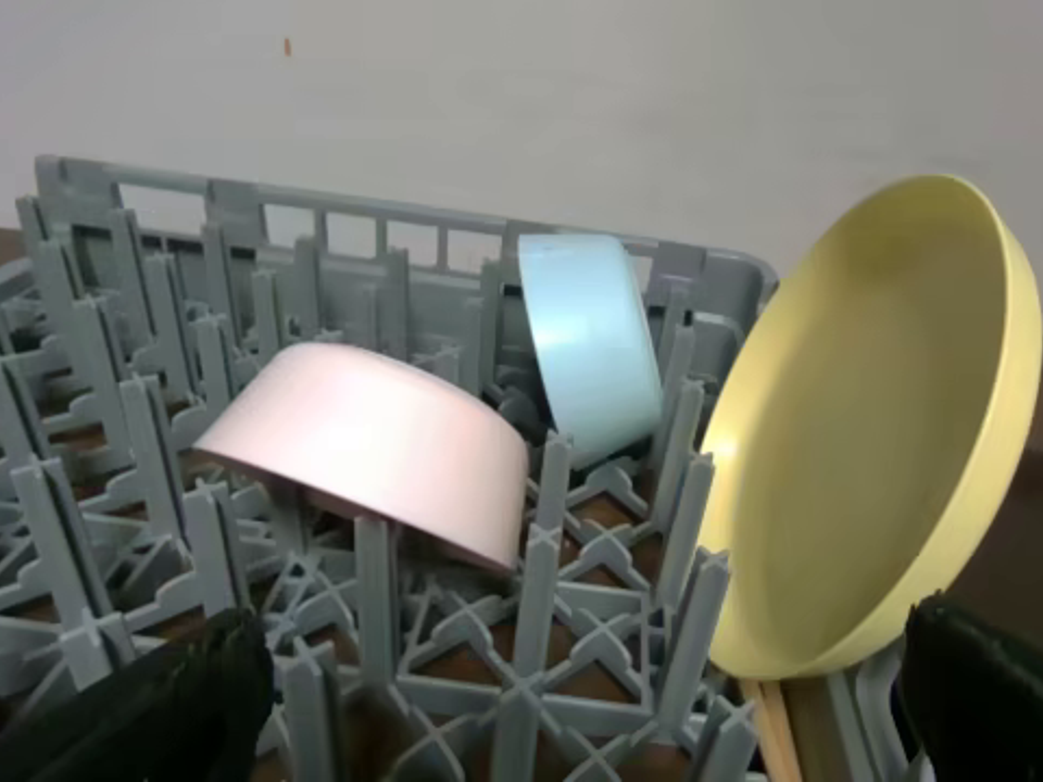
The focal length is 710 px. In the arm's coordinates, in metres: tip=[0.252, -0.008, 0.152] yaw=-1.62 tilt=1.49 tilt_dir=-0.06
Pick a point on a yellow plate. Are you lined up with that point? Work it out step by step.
Yellow plate: pixel (876, 437)
Going straight down, the gripper lands: below the picture
Error right in the picture ≈ 0.115 m
Error up in the picture ≈ 0.143 m
Picture right, in the arm's axes = (cos(yaw), sin(yaw)) = (cos(-1.62), sin(-1.62)) = (-0.049, -0.999)
Picture up, in the arm's axes = (-sin(yaw), cos(yaw)) = (0.999, -0.049)
Move = error right × picture right + error up × picture up = 0.115 × (-0.049, -0.999) + 0.143 × (0.999, -0.049) = (0.137, -0.122) m
Target = tip + move = (0.252, -0.008) + (0.137, -0.122) = (0.389, -0.130) m
Length of the move = √(0.137² + (-0.122)²) = 0.183 m
Lined up (within 0.02 m)? 0.183 ≥ 0.02, so no
